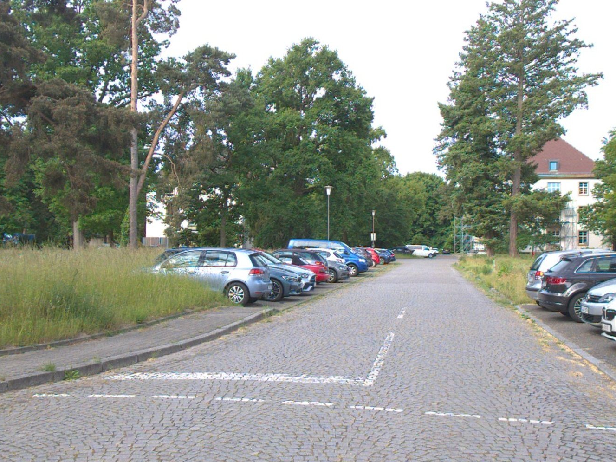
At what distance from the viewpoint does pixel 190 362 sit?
10.6m

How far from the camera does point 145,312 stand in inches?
544

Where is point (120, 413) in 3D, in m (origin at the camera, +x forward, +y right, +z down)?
(7.13, -1.80, 1.67)

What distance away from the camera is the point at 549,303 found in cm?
1670

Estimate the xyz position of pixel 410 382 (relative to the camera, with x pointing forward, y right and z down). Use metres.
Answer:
(8.79, 1.19, 1.69)

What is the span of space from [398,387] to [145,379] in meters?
3.07

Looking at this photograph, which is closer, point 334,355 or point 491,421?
point 491,421

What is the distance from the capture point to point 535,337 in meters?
14.3

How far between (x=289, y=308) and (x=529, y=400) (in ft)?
40.0

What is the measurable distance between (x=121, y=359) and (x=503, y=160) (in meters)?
72.9

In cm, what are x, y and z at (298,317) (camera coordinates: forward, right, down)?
(1716, -22, 189)

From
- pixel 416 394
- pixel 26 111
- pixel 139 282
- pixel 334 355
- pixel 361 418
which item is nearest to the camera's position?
pixel 361 418

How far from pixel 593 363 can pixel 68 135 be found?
13.9 metres

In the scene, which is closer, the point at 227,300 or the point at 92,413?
the point at 92,413

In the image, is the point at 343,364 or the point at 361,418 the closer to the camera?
the point at 361,418

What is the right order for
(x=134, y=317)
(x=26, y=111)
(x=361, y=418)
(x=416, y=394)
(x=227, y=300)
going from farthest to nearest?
(x=26, y=111) > (x=227, y=300) > (x=134, y=317) > (x=416, y=394) > (x=361, y=418)

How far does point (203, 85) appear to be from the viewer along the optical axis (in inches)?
2683

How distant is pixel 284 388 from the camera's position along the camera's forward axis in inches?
328

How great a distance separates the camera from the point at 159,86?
67606mm

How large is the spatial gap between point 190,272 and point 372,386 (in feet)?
33.0

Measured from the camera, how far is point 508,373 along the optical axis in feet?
32.1

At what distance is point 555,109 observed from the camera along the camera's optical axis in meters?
78.2

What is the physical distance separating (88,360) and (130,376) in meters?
0.85
